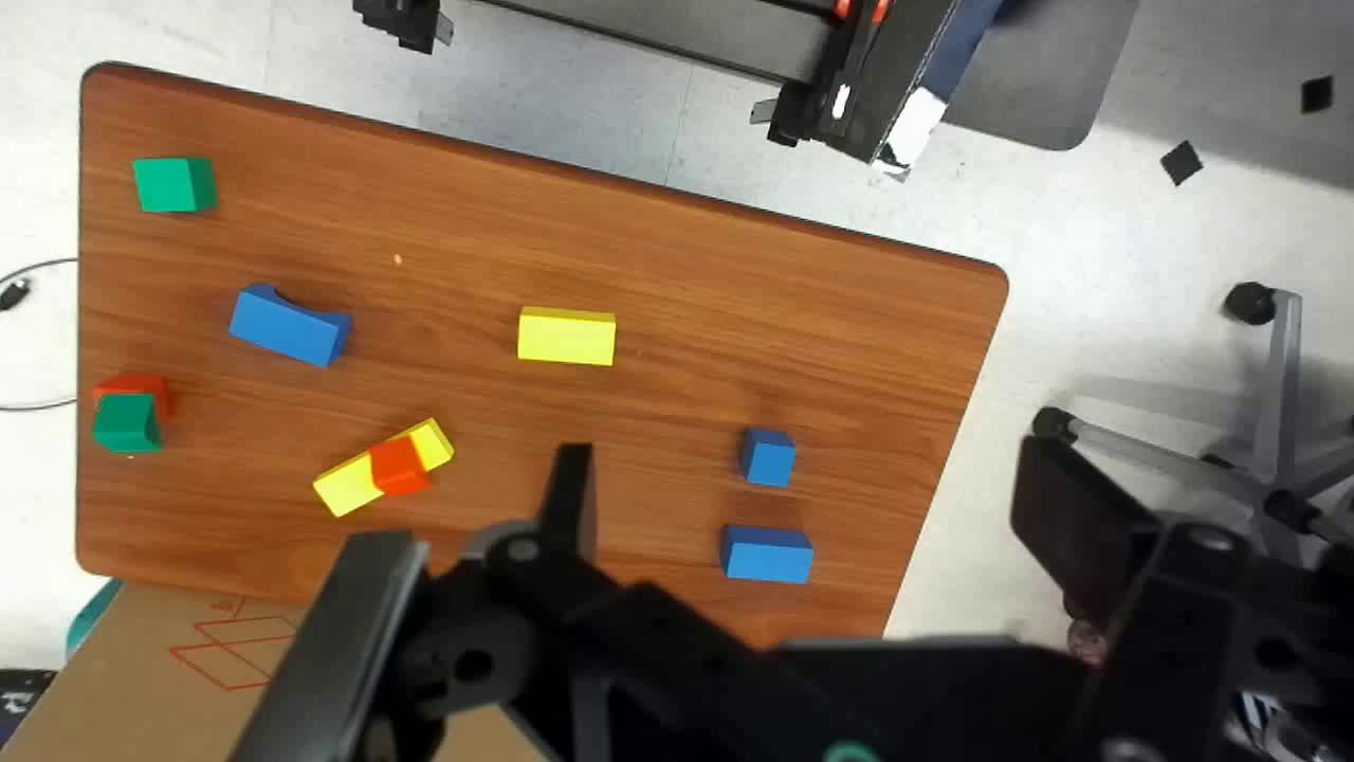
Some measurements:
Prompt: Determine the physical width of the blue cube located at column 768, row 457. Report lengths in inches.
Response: 1.5

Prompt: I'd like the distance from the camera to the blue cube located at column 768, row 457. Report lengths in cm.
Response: 51.6

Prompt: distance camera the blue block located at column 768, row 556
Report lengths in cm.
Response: 53.9

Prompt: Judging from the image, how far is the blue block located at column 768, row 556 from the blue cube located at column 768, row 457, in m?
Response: 0.074

